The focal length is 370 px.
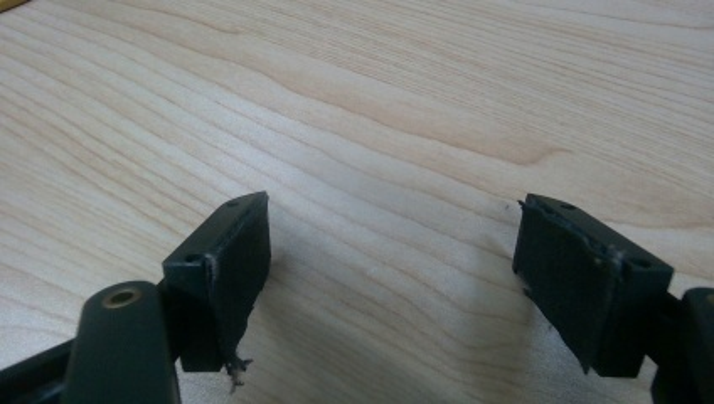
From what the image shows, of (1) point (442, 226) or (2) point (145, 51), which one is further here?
(2) point (145, 51)

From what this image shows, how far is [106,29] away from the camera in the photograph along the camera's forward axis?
157 mm

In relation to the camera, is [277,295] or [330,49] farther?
[330,49]

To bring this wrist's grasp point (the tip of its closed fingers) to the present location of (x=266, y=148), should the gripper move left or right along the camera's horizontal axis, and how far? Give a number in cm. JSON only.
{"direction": "left", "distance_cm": 3.9}

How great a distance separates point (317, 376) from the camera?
9.3 centimetres

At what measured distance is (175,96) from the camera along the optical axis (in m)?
0.14

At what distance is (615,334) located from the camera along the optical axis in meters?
0.06

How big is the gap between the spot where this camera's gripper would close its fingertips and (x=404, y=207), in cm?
0.9

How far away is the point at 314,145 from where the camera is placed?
4.95 inches

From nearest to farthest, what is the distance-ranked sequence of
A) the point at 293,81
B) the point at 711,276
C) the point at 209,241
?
the point at 209,241, the point at 711,276, the point at 293,81

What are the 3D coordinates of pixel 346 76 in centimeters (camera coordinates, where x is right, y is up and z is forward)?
(-0.4, 4.9, 14.1)

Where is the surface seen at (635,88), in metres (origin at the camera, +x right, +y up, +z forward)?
(0.105, 0.043, 0.136)

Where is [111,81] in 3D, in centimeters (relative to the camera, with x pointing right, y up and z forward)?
(-9.5, 4.8, 14.2)

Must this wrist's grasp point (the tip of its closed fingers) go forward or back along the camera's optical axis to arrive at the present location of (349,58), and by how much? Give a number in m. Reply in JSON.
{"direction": "forward", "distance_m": 0.033}

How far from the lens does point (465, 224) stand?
11.2 cm

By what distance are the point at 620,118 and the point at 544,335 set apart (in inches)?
3.36

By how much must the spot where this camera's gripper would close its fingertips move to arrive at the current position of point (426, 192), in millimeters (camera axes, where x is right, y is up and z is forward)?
(14, 12, 4)

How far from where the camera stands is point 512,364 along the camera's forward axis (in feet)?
0.31

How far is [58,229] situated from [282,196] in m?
0.07

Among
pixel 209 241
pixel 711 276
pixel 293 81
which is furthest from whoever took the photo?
pixel 293 81

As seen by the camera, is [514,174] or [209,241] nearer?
[209,241]

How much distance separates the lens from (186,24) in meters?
0.16

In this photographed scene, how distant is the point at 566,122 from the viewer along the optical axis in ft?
0.42

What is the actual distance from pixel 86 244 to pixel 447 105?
12.7cm

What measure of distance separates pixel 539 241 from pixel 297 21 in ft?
0.43

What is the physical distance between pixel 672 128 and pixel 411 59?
3.76 inches

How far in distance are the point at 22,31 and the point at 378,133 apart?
0.16 metres
